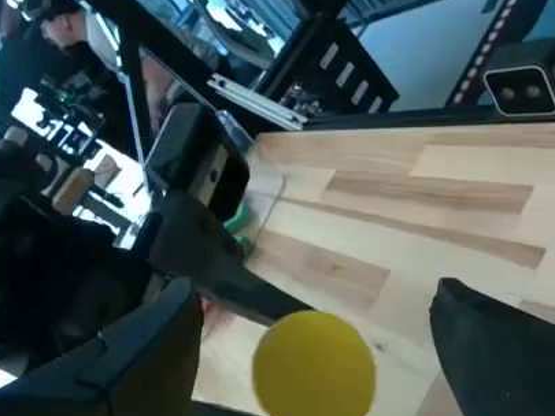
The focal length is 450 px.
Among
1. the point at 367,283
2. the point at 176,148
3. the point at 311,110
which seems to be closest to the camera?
the point at 176,148

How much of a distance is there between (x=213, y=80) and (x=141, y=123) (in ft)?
0.390

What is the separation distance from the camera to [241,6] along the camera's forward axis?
3.207 meters

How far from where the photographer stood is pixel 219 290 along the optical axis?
155mm

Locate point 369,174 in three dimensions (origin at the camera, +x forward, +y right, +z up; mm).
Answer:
(428, 88, 32)

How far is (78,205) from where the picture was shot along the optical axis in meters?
1.779

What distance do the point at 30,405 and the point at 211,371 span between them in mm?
407

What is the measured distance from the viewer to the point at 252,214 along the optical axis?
0.539 m

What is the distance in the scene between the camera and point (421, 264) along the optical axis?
12.70 inches

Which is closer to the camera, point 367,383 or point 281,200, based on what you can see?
point 367,383

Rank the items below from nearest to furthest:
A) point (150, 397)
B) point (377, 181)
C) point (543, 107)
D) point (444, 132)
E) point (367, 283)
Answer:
1. point (150, 397)
2. point (543, 107)
3. point (367, 283)
4. point (444, 132)
5. point (377, 181)

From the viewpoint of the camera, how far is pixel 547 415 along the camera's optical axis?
64 millimetres

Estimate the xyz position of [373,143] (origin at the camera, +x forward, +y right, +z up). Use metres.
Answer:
(0.452, 0.097, 0.066)

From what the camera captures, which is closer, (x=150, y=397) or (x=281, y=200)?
(x=150, y=397)

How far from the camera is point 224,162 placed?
0.202m

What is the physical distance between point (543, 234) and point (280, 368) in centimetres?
23.5

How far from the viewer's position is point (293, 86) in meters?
0.694

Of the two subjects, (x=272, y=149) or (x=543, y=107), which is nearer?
(x=543, y=107)

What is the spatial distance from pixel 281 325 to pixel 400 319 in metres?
0.225

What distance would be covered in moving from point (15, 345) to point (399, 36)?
7.948 feet

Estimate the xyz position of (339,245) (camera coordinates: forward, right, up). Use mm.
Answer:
(399, 55, -34)

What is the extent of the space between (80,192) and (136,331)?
1.853 metres

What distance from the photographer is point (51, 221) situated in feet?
0.501
